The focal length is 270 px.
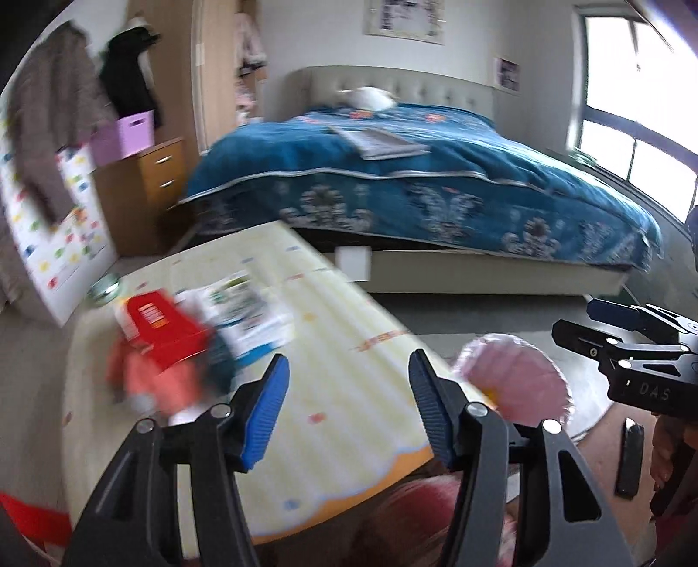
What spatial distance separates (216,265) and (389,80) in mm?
2356

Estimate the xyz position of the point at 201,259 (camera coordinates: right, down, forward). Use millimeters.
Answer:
(-251, -60, 407)

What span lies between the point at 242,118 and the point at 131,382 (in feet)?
8.12

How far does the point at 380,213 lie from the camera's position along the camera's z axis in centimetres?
60.1

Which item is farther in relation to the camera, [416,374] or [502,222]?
[502,222]

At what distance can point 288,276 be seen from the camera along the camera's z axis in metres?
0.37

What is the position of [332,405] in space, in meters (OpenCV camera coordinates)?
(-0.014, 0.098, 0.222)

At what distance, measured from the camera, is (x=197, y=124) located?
1.11 meters

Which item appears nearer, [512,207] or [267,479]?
[267,479]

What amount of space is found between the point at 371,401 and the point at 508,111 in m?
2.92

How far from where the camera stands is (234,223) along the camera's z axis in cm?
62.1

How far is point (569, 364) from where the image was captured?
0.71m

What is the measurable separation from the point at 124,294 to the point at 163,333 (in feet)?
0.74

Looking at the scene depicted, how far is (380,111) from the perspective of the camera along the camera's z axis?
1.68 m

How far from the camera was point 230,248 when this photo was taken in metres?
0.43

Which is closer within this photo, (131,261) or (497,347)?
(497,347)

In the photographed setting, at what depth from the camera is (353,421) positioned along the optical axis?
0.21 m
